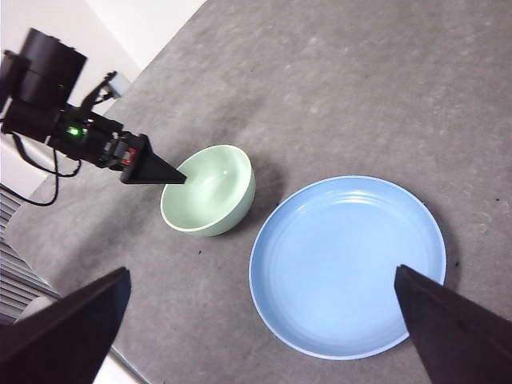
How much further along its pointing direction must the tool tip go to reach the level of the green bowl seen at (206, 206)?
0.36 m

Distance of the blue plate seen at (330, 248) from the lens?
0.40 m

How far to the side of the end effector does the blue plate lie?
right: 0.07 m

